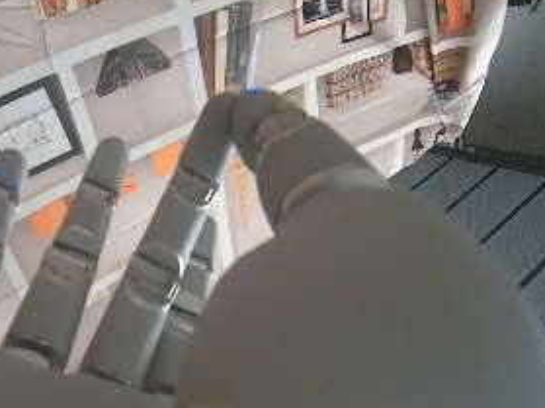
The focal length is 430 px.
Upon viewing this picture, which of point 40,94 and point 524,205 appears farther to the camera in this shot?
point 524,205

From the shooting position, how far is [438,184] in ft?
7.537

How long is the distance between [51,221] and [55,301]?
515 millimetres

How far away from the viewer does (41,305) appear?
0.107m

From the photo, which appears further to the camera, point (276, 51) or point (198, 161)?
point (276, 51)

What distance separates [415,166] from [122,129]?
205.4 centimetres

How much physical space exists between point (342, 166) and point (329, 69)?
76.8 centimetres

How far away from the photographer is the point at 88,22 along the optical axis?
21.07 inches

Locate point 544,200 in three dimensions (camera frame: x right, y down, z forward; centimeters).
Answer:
(100.9, 1.3, 206.8)

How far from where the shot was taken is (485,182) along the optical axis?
2241mm

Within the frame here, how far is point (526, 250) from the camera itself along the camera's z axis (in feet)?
6.115

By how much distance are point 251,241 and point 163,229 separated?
27.51 inches

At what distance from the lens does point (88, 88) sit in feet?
1.817

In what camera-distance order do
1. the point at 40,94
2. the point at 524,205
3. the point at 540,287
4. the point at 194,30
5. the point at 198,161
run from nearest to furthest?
the point at 198,161 → the point at 40,94 → the point at 194,30 → the point at 540,287 → the point at 524,205

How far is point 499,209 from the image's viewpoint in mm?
2075

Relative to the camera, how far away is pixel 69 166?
0.559m

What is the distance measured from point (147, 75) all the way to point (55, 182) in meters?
0.187

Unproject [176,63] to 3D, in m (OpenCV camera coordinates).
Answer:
(-0.139, -0.182, 0.633)

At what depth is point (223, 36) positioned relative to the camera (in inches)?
26.57

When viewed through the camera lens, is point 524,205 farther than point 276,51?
Yes

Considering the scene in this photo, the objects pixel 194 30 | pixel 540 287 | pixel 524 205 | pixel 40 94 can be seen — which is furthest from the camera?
pixel 524 205

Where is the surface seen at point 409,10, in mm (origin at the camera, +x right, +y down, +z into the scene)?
(223, -310, 932)

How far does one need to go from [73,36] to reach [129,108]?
0.112 meters
